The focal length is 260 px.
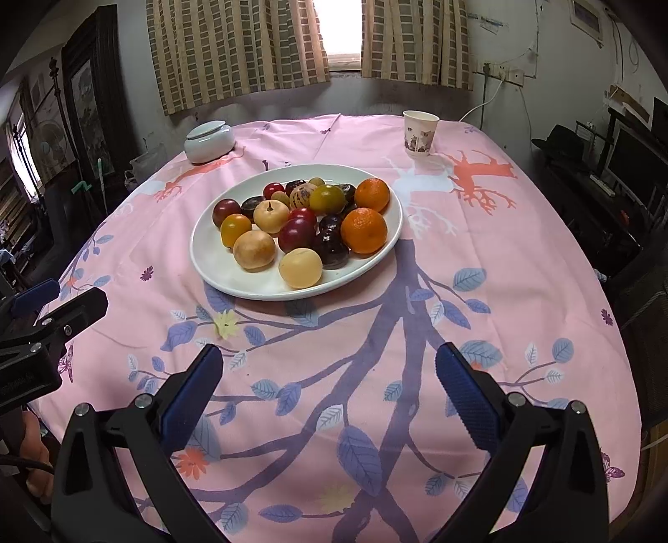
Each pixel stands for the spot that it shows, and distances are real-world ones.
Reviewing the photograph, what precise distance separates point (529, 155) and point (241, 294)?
1.455 metres

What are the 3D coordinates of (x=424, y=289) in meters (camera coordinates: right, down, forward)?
(0.091, 0.016, 0.238)

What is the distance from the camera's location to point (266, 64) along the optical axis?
2.513 ft

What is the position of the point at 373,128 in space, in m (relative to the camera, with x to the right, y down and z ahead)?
(0.108, -0.369, 0.573)

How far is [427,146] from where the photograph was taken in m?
0.440

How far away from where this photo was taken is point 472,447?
0.433 ft

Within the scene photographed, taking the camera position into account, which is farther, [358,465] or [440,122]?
[440,122]

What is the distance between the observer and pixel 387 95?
94.2 centimetres

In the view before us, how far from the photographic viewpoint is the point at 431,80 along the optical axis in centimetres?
71.9

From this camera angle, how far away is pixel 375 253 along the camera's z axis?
262mm

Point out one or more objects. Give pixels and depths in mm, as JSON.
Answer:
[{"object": "white oval ceramic plate", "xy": [226, 272], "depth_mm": 268}]

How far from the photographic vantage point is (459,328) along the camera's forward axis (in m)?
0.204

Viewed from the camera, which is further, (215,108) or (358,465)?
(215,108)

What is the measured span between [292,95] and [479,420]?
1322mm

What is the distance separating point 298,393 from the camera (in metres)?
0.183

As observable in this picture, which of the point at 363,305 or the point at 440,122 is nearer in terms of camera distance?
the point at 363,305

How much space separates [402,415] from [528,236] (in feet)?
0.909

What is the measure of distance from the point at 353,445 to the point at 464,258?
0.719ft
